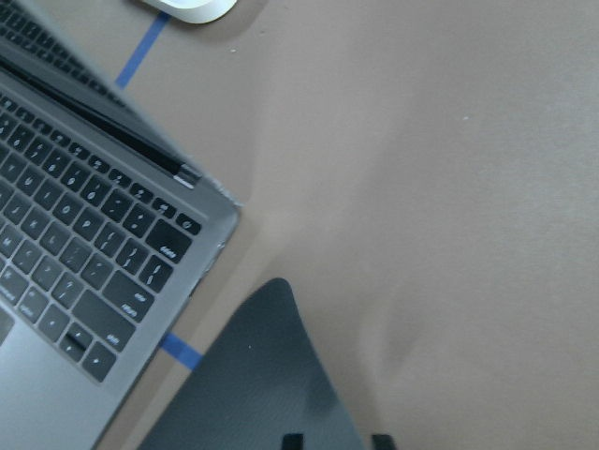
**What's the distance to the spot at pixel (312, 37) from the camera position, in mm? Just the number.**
259

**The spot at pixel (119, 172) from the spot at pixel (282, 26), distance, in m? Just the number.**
0.134

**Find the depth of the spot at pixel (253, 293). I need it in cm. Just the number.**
23.2

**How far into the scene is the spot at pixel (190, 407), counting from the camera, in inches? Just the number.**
8.8

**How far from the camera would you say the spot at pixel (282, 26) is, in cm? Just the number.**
26.6

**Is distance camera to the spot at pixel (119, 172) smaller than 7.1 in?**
no

